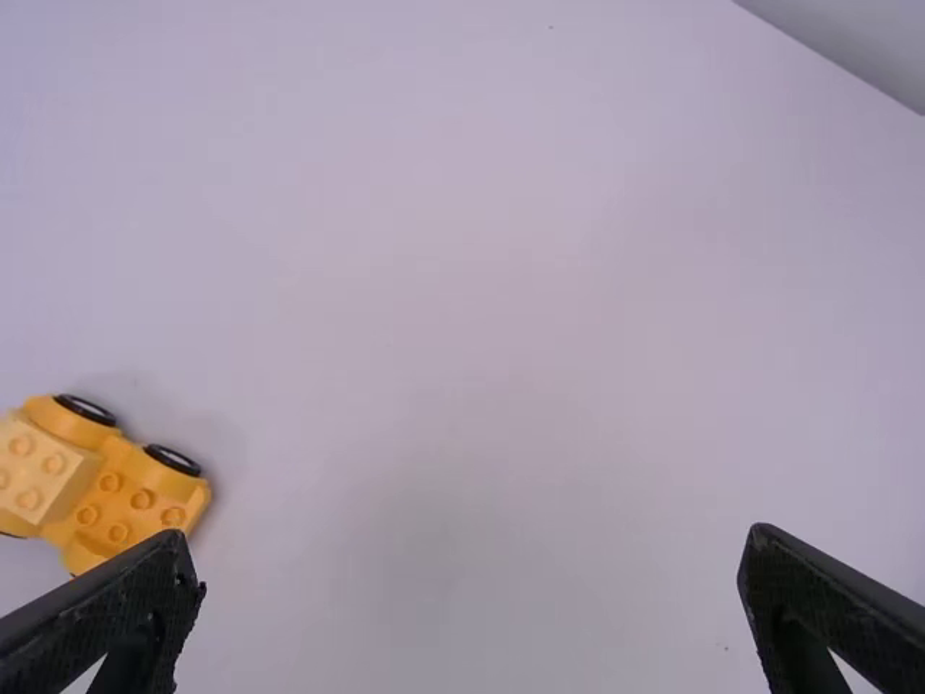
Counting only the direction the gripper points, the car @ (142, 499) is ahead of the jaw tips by 12.4 centimetres.
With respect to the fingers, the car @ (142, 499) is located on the left.
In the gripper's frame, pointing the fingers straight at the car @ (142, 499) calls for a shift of 14.3 centimetres left and 9.3 centimetres down.
